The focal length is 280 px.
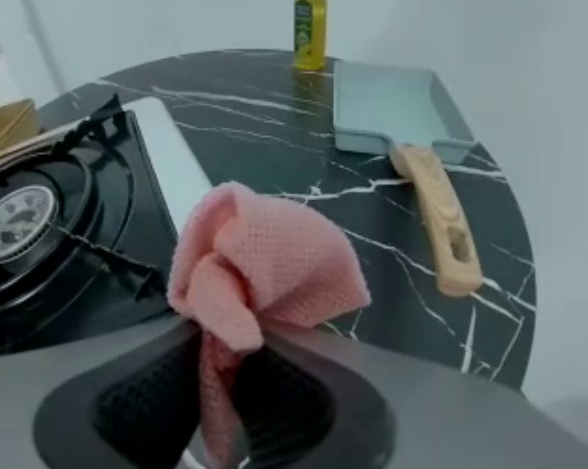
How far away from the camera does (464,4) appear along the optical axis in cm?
44.9

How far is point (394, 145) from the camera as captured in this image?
273 millimetres

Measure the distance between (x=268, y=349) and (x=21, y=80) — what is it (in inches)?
38.23

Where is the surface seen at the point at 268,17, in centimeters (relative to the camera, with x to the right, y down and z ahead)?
(-5.5, -70.2, 76.2)

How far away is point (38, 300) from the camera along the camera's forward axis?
0.358 ft

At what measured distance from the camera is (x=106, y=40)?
1.904ft

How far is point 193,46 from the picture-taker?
72.3 cm

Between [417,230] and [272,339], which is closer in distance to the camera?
[272,339]

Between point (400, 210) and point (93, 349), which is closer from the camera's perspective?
point (93, 349)

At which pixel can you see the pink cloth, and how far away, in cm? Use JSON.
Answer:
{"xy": [262, 260], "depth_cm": 9.9}

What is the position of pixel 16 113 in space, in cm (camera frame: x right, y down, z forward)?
(-48.2, -19.6, 31.8)

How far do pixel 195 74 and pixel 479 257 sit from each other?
0.53m

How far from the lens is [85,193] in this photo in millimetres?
143

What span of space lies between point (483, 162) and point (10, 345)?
44.8 centimetres

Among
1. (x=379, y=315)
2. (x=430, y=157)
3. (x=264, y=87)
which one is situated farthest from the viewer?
(x=264, y=87)

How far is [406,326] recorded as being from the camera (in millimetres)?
207

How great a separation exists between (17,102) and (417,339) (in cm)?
64.4

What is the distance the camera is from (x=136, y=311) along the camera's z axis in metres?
0.11
